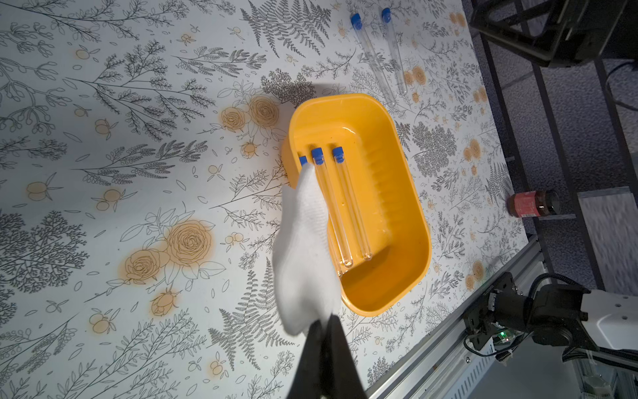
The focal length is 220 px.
fingertip distance (the yellow plastic tray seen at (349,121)) (cm): 29.1
